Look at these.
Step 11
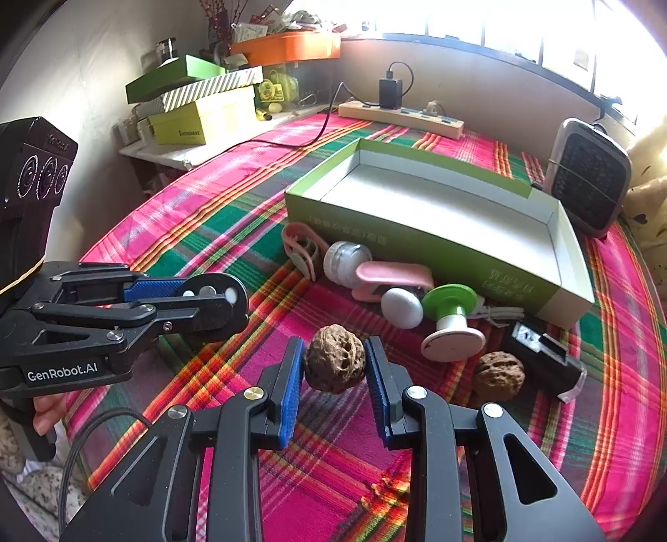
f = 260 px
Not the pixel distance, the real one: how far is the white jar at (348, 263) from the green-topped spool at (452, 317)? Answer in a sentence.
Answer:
The white jar at (348, 263) and the green-topped spool at (452, 317) sit about 6.6 cm from each other.
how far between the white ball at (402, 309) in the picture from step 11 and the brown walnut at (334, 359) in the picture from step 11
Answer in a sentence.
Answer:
A straight line from the white ball at (402, 309) in the picture from step 11 to the brown walnut at (334, 359) in the picture from step 11 would be 5.2 cm long.
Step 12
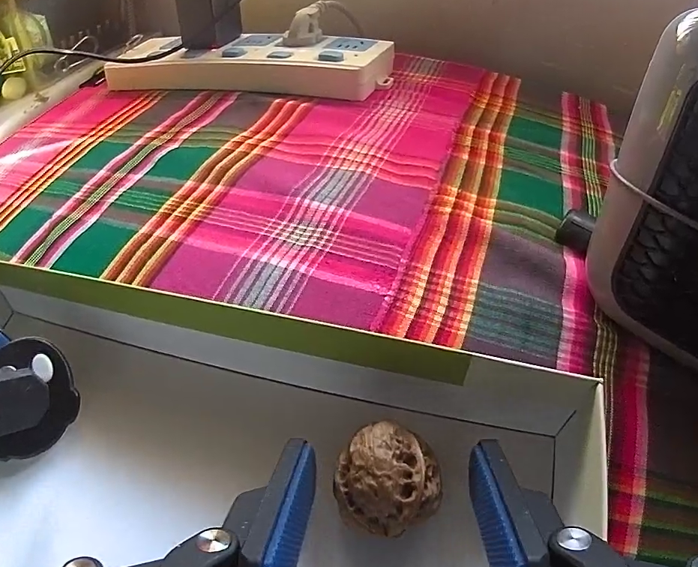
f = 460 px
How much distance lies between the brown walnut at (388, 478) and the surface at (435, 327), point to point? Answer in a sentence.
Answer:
distance from the brown walnut at (388, 478) to the surface at (435, 327) is roughly 7.5 cm
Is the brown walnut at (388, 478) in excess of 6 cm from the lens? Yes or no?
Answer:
Yes.
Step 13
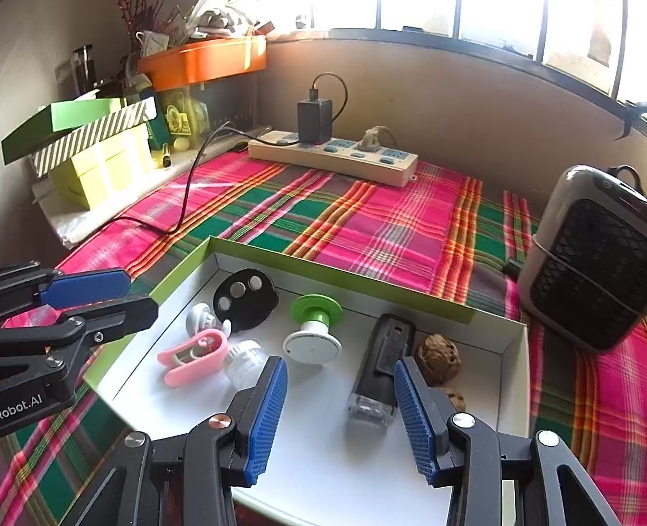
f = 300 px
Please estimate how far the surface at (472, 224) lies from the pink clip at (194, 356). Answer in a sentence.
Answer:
The vector from the surface at (472, 224) to the pink clip at (194, 356) has a length of 30.5 cm.
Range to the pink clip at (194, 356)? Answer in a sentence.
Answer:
The camera is separated from the pink clip at (194, 356) by 16.5 cm.
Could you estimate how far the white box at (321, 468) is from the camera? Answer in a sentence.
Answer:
Measured from the camera, the white box at (321, 468) is 12.8 cm away.
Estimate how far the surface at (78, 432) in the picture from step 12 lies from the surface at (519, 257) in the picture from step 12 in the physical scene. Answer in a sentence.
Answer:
The Euclidean distance from the surface at (519, 257) in the picture from step 12 to the surface at (78, 432) in the picture from step 12 measures 19.0 cm.
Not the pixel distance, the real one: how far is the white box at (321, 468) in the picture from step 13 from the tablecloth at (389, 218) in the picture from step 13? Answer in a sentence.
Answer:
The distance from the white box at (321, 468) in the picture from step 13 to the tablecloth at (389, 218) in the picture from step 13 is 24.4 cm.
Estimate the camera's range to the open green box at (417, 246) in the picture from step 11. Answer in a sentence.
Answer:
The open green box at (417, 246) in the picture from step 11 has a depth from the camera of 15.5 cm.
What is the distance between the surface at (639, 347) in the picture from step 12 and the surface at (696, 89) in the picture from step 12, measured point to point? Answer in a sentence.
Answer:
Measured in 3D, the distance from the surface at (639, 347) in the picture from step 12 to the surface at (696, 89) in the picture from step 12 is 10.5 cm.
